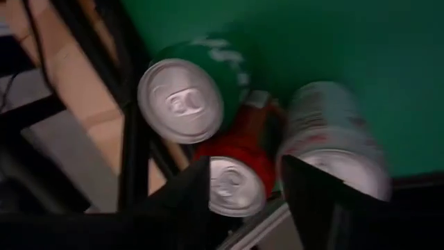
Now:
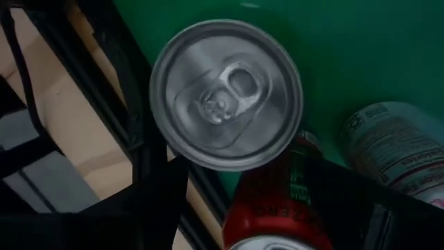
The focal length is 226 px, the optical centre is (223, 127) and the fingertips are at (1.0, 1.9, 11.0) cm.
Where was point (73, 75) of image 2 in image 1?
[77, 43]
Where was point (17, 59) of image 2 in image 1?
[31, 24]
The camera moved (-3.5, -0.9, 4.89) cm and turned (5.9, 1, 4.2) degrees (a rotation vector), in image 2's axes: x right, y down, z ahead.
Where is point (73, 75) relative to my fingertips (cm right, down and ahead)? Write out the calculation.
Match in image 1: (77, 43)
Lens distortion: small
Without the rotation = (77, 43) rotated by (-5.9, -1, -4.2) degrees = (71, 78)
Disparity in y = 78 - 75 = 3 px, too small to triangulate
Estimated depth ≈ 21.9 cm
Right of the camera ≈ -14.8 cm
Down from the camera ≈ -5.1 cm
Offset = (right, down, depth) - fingertips = (-14.8, -5.1, 21.9) - (1.0, 1.9, 11.0) = (-15.8, -7.0, 10.9) cm
Would closing now pinch that exact spot? no
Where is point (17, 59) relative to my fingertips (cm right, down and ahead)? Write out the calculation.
Match in image 1: (31, 24)
Lens distortion: small
Without the rotation = (31, 24) rotated by (-5.9, -1, -4.2) degrees = (25, 64)
Disparity in x = 25 - 17 = 8 px, too small to triangulate
Estimated depth ≈ 22.8 cm
Right of the camera ≈ -21.1 cm
Down from the camera ≈ -6.9 cm
Offset = (right, down, depth) - fingertips = (-21.1, -6.9, 22.8) - (1.0, 1.9, 11.0) = (-22.1, -8.8, 11.8) cm
Would closing now pinch that exact spot? no
